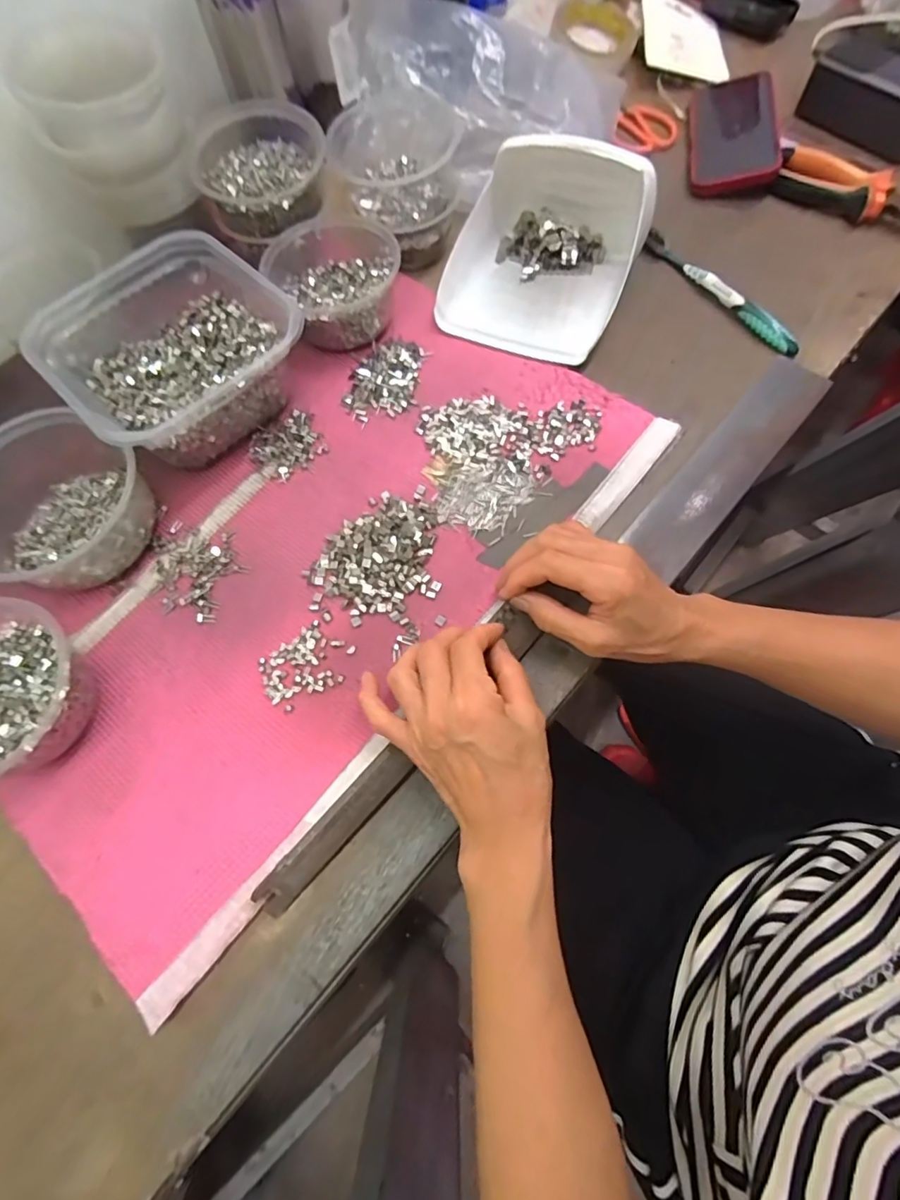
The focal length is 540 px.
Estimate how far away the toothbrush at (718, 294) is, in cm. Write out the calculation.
Edges: (647, 239), (798, 352)
True size across the line of sight ~ 16.9 cm
Size in pixels = sqrt((798 - 647)**2 + (352 - 239)**2) = 189 px
Depth = focal length * true size / size in pixels = 540 * 16.9 / 189 = 48.3 cm
